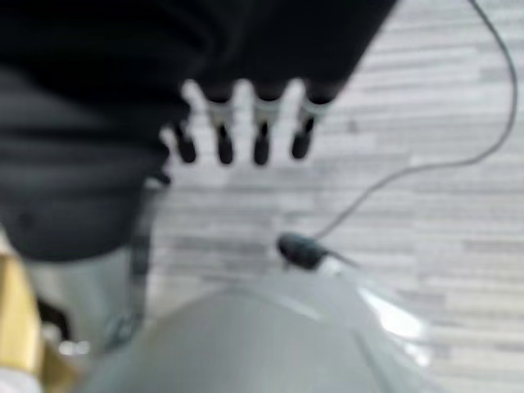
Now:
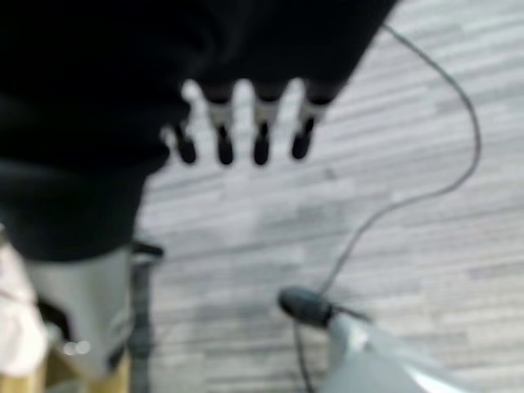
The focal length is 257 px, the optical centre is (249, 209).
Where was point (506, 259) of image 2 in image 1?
[503, 238]
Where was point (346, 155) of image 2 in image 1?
[375, 109]
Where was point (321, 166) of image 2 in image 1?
[345, 117]
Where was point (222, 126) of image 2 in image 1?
on the gripper
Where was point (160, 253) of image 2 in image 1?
[167, 181]
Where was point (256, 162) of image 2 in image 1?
on the gripper
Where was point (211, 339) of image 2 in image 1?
[209, 266]
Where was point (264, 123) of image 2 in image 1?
on the gripper
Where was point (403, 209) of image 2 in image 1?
[418, 174]
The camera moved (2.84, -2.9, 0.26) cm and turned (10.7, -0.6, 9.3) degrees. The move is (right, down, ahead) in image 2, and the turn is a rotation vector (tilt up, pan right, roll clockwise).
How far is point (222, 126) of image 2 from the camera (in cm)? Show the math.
Match in image 1: it moves with the camera, so can't triangulate
Depth by eye ~ 15.1 cm
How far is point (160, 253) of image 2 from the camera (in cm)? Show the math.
Match in image 1: (167, 181)
Lens distortion: small
Corrected for the turn = (167, 181) rotated by (-10.7, 0.6, -9.3) degrees = (170, 242)
Parallax in y = 242 - 253 = -11 px
Pixels from centre = 242 - 209 = 33 px
Depth = (focal length * move down - pixels from centre * move ahead) / parallax = (257 * (-2.9) - 33 * 0.26) / (-11) = (-745.3 - 8.58) / (-11) = -753.88 / (-11) = 68.5 cm
